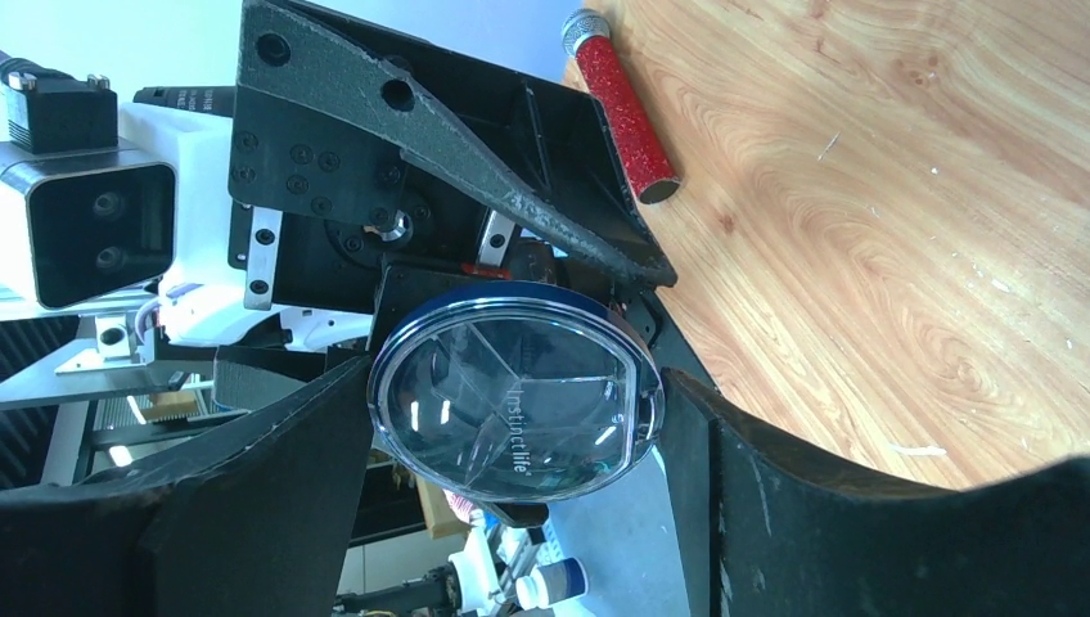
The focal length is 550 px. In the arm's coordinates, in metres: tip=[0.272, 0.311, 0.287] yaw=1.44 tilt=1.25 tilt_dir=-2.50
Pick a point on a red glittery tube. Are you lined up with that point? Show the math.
Red glittery tube: at (648, 170)
Spot straight below the gripper: (1043, 309)
Gap right in the image ~ -0.281 m
Gap up in the image ~ 0.093 m
Image right, in the arm's axes = (cos(yaw), sin(yaw)) = (cos(1.44), sin(1.44)) = (0.130, 0.991)
Image up, in the arm's axes = (-sin(yaw), cos(yaw)) = (-0.991, 0.130)
Move = gap right * image right + gap up * image up = -0.281 * (0.130, 0.991) + 0.093 * (-0.991, 0.130) = (-0.129, -0.266) m
Goal = tip + move = (0.272, 0.311) + (-0.129, -0.266) = (0.143, 0.045) m
Length of the move = sqrt((-0.129)**2 + (-0.266)**2) = 0.296 m
Lined up (within 0.02 m)? 0.296 >= 0.02, so no
